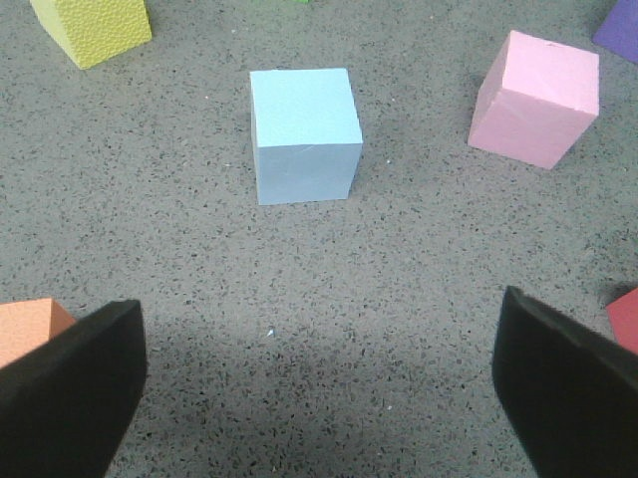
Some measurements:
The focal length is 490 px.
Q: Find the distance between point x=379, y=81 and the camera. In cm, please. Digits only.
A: 38.8
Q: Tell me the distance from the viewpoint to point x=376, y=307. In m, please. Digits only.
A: 0.291
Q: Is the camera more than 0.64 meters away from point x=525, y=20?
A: no
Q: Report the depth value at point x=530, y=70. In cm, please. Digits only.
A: 32.2
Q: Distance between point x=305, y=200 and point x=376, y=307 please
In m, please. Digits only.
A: 0.084
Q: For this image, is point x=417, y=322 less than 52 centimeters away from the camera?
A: yes
